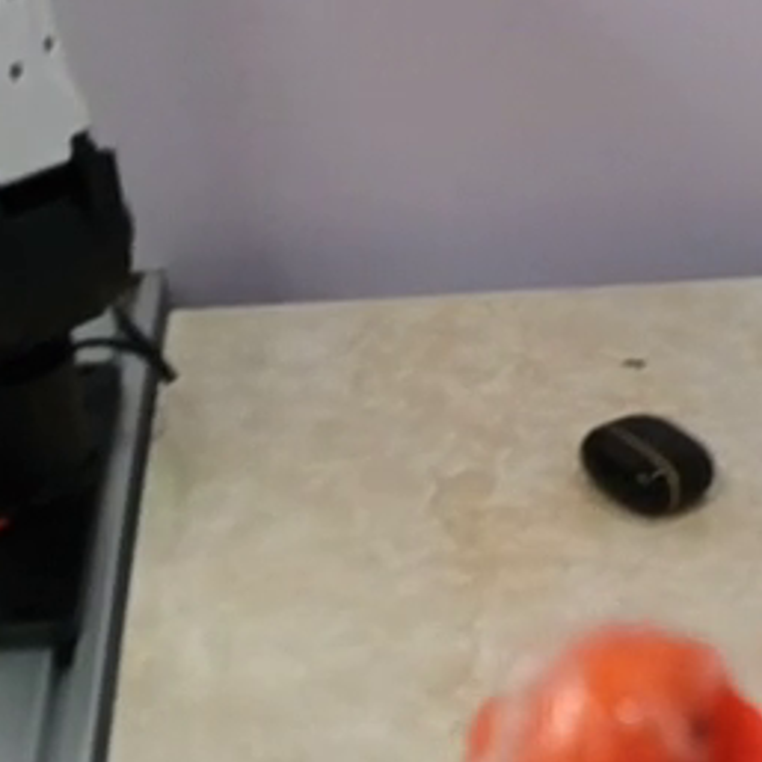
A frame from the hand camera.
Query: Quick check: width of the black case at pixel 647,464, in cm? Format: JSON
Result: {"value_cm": 5.5}
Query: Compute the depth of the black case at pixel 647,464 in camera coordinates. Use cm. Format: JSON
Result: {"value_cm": 60.0}
